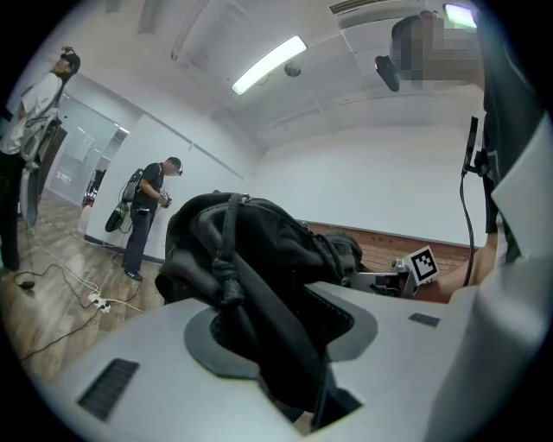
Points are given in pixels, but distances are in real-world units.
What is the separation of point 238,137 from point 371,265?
313.1 cm

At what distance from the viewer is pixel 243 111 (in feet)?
6.921

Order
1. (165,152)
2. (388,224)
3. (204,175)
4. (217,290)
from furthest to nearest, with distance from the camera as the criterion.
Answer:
(204,175)
(165,152)
(388,224)
(217,290)

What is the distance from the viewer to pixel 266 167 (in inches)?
104.50

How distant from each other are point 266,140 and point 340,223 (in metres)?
2.413

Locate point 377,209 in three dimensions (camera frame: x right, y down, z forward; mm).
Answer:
(1100, -125, 1223)

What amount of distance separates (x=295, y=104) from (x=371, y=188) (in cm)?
178.2

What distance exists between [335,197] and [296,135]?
158.8cm

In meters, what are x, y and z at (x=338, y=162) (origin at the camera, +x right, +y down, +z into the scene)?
(0.879, -0.829, 1.674)

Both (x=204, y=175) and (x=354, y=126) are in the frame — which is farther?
(x=204, y=175)

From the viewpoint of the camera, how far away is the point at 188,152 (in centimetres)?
180.7

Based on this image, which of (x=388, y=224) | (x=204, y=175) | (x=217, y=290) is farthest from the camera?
(x=204, y=175)

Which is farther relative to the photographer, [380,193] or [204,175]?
[204,175]

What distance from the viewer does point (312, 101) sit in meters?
1.569

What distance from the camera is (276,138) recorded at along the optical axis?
2.534 meters

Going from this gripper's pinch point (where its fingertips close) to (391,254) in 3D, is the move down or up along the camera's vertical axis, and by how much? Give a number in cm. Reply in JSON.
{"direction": "down", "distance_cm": 29.8}

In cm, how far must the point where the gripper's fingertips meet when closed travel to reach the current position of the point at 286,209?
188.1

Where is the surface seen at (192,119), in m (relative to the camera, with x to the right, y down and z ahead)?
(-1.462, -1.760, 1.693)

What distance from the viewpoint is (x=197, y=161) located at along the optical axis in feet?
6.379

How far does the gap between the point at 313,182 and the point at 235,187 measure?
1.575m

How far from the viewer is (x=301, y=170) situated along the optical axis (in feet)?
6.699

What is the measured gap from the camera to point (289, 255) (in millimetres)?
100

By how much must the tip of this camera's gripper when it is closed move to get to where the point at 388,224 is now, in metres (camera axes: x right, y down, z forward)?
(1.153, -0.010, 1.006)

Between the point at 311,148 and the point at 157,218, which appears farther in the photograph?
the point at 311,148

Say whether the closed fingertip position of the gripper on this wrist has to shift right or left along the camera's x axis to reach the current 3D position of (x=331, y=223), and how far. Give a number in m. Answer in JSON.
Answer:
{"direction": "right", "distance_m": 0.648}

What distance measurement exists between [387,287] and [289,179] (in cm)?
211.6

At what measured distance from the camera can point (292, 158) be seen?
7.453ft
